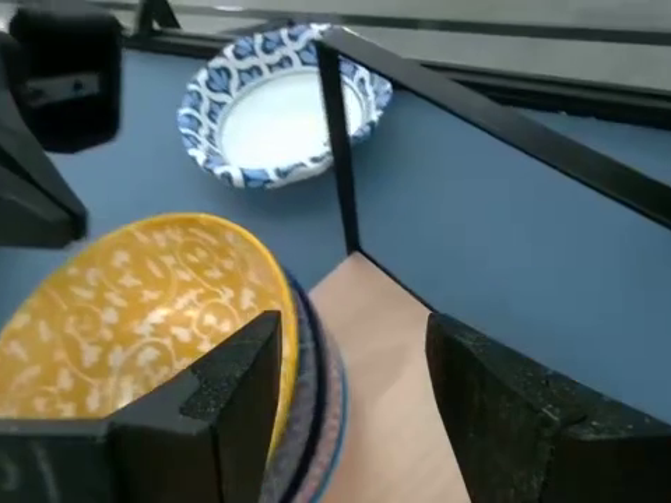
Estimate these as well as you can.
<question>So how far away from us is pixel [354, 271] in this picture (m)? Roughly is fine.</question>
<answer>Its depth is about 0.27 m.</answer>
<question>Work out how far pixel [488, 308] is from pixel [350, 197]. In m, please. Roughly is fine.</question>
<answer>roughly 0.12 m</answer>
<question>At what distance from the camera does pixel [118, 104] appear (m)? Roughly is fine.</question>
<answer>That's 0.22 m.</answer>
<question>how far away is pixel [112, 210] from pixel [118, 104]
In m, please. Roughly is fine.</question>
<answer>Looks like 0.20 m.</answer>
